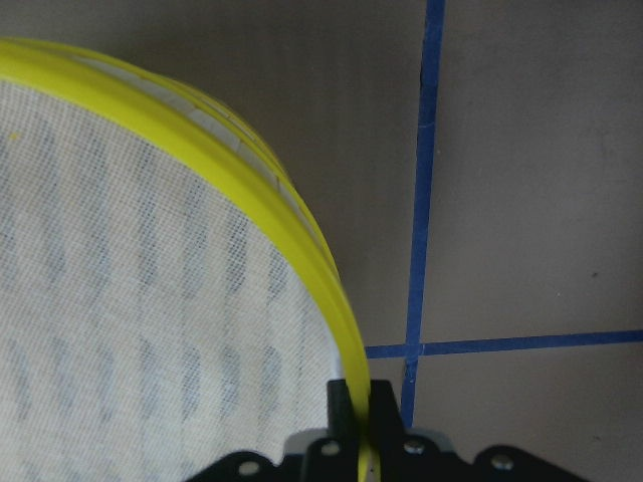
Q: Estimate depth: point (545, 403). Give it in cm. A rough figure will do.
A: Its depth is about 35 cm.
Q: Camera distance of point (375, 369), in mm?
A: Roughly 327 mm from the viewpoint.
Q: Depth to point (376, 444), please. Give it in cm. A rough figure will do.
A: Approximately 12 cm.
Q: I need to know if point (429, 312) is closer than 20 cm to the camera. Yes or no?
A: no
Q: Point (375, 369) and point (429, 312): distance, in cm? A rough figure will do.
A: 6 cm or so.
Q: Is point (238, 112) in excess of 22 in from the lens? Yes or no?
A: no
